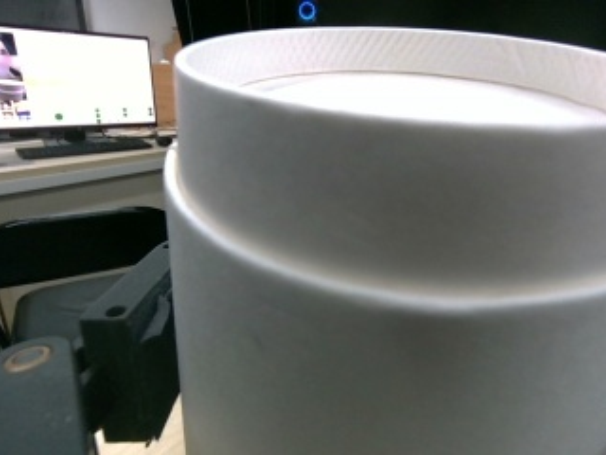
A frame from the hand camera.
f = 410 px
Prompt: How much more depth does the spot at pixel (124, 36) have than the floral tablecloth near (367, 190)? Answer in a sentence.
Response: I don't see the floral tablecloth anywhere in the frame.

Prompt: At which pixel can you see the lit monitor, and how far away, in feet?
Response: (50, 76), 5.0 feet

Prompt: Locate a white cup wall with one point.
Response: (421, 313)

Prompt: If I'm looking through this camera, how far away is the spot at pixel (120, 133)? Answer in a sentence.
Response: The spot at pixel (120, 133) sits about 6.1 feet away.

